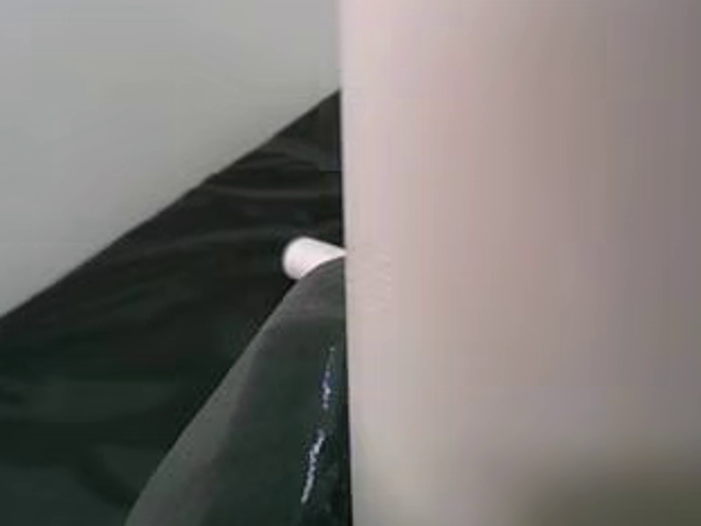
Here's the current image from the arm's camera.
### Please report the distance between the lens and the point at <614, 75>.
1.8 in

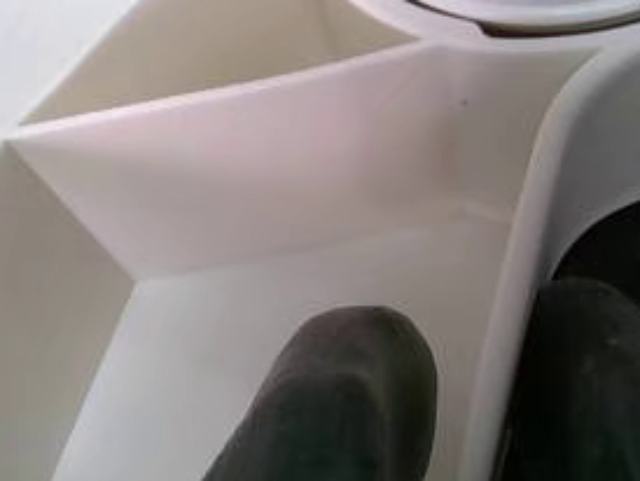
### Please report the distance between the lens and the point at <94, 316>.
5.4 in

